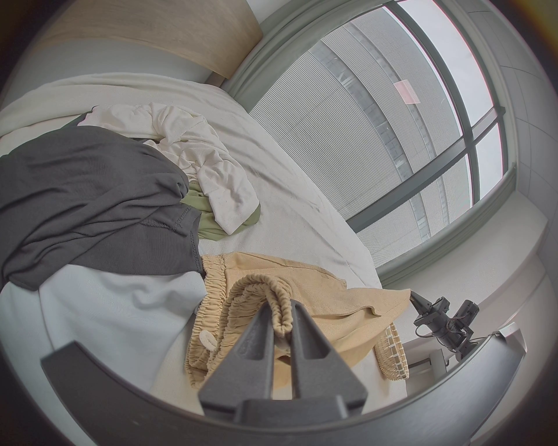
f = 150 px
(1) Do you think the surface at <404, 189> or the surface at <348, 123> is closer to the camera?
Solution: The surface at <348, 123>.
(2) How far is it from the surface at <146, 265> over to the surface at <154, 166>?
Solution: About 117 mm.
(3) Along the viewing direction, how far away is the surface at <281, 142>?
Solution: About 1081 mm.
